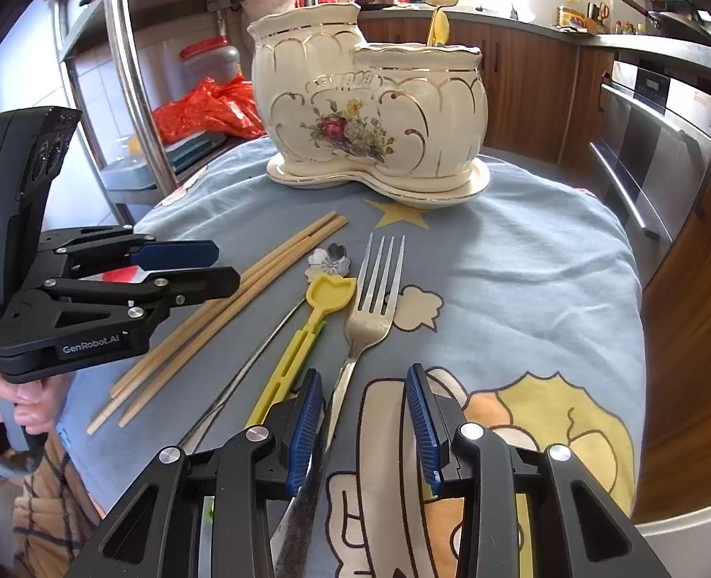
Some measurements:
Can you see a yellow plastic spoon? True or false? true
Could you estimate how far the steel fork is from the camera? 6.3 in
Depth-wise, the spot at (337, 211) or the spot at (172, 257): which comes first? the spot at (172, 257)
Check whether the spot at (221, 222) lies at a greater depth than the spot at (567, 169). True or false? false
